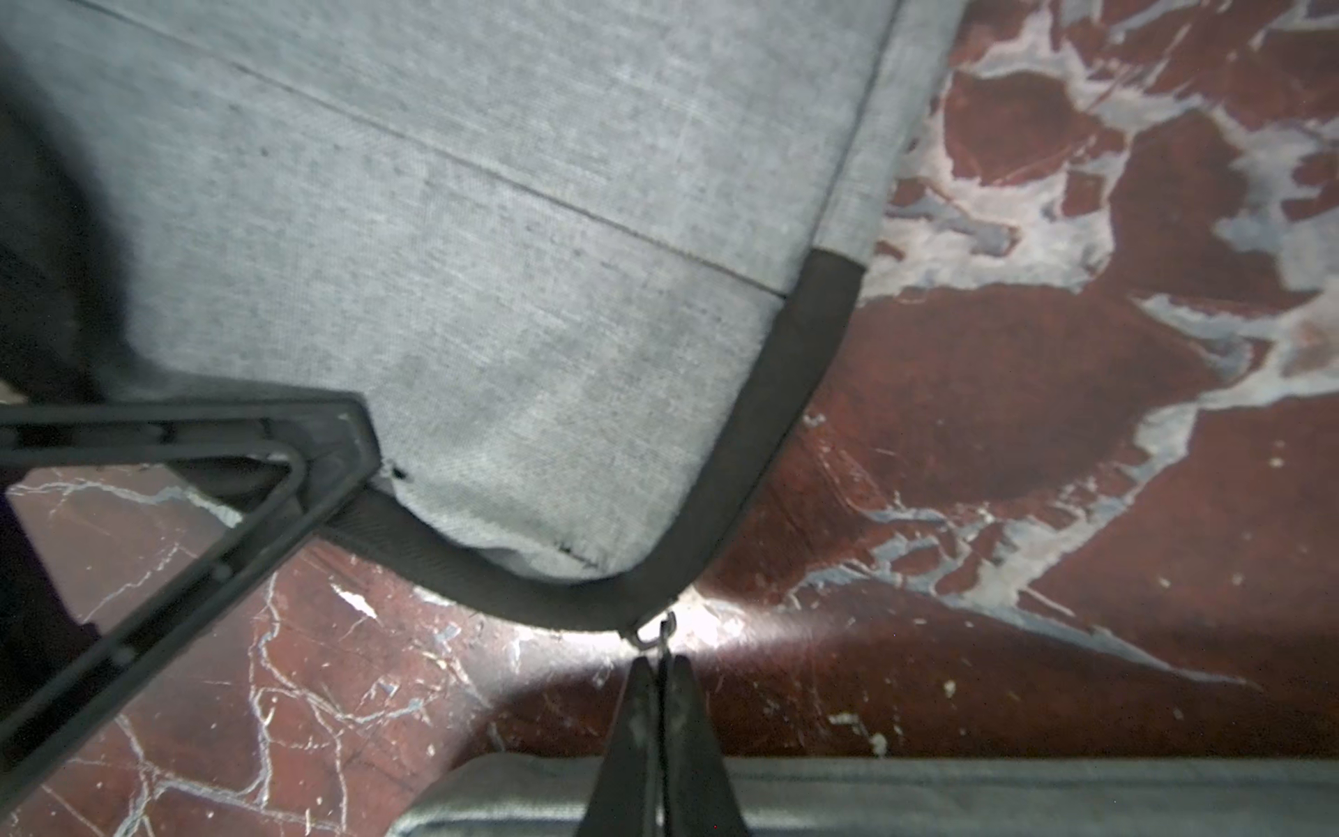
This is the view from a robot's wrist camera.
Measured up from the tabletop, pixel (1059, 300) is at 0 centimetres.
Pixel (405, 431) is 2 centimetres above the tabletop.
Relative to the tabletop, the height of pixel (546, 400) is 2 centimetres.
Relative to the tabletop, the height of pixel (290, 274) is 3 centimetres.
